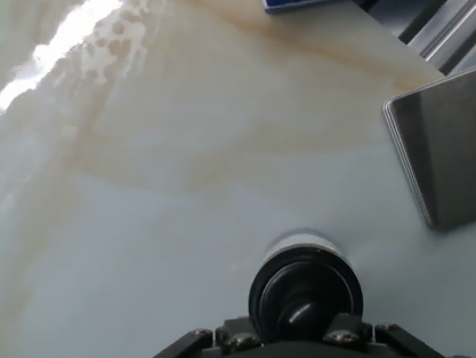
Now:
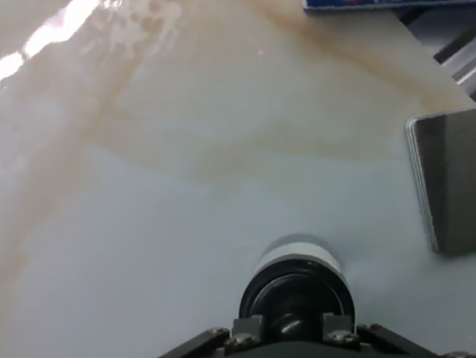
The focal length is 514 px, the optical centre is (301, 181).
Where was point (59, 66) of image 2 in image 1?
[35, 101]
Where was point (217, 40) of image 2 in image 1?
[186, 53]
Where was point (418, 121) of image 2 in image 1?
[393, 102]
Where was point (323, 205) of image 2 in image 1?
[313, 198]
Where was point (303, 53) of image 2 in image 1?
[271, 53]
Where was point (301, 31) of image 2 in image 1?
[267, 32]
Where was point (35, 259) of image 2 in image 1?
[38, 294]
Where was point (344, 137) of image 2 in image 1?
[323, 129]
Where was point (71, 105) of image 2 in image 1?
[51, 138]
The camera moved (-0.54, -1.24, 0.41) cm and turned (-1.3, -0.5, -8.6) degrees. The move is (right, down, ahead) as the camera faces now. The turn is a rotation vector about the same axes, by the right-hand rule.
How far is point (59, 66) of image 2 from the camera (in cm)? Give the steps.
In image 1: (35, 101)
Lens distortion: small
Without the rotation = (35, 101) rotated by (1.3, 0.5, 8.6) degrees = (55, 51)
Disparity in y = 51 - 66 = -15 px
Pixels from centre = 51 - 181 = -130 px
Depth = (focal length * move down - pixels from centre * move ahead) / disparity = (514 * (-1.24) - (-130) * 0.41) / (-15) = (-637.36 - (-53.3)) / (-15) = -584.06 / (-15) = 38.9 cm
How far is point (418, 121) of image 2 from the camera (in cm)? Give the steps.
In image 1: (393, 102)
Lens distortion: small
Without the rotation = (393, 102) rotated by (1.3, 0.5, 8.6) degrees = (410, 105)
Disparity in y = 105 - 121 = -16 px
Pixels from centre = 105 - 181 = -76 px
Depth = (focal length * move down - pixels from centre * move ahead) / disparity = (514 * (-1.24) - (-76) * 0.41) / (-16) = (-637.36 - (-31.16)) / (-16) = -606.2 / (-16) = 37.9 cm
